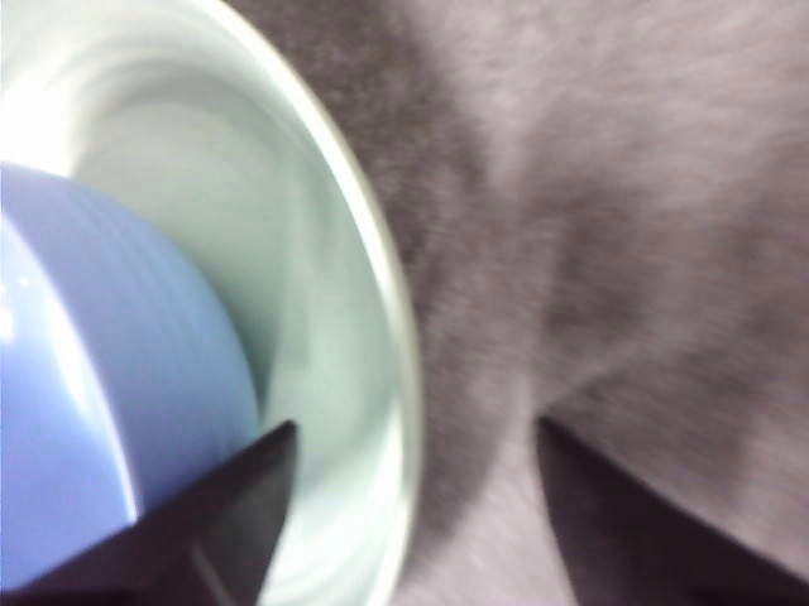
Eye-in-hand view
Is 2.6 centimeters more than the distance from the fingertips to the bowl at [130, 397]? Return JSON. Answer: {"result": false}
